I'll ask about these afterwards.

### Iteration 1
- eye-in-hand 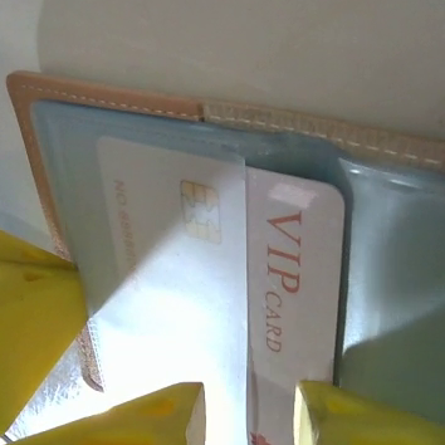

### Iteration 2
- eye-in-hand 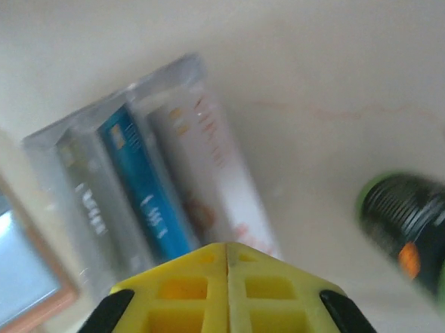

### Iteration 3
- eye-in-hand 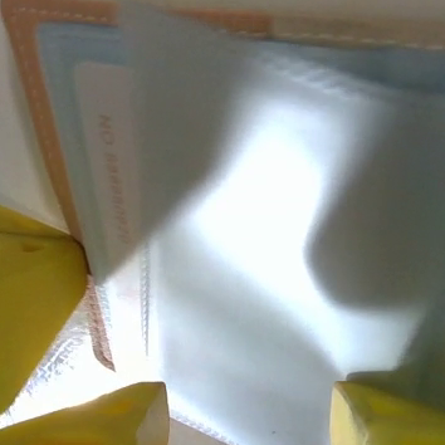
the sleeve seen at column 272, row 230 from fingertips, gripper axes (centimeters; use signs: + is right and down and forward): (+0, -3, +1)
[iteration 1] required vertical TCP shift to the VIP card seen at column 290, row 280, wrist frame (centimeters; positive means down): -2
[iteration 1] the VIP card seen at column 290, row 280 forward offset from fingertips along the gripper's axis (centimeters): 1
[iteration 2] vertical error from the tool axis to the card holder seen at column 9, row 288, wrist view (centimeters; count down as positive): +10
